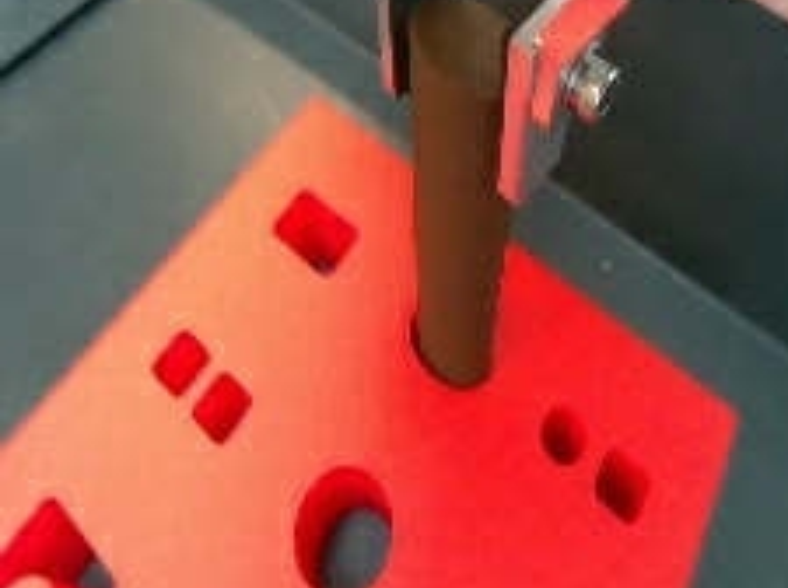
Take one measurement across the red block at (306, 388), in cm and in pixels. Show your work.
Actual size: about 26.3 cm
Edges: (57, 388), (702, 388)
Size in pixels = 702 - 57 = 645 px
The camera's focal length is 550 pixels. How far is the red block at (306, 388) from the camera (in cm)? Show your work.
Distance from the camera = focal length * actual size / size in pixels = 550 * 26.3 / 645 = 22.4 cm
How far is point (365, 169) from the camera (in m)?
0.27
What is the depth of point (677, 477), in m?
0.21
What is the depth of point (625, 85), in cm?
28.2
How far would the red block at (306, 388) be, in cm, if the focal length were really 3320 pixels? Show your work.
Distance from the camera = focal length * actual size / size in pixels = 3320 * 26.3 / 645 = 135.4 cm
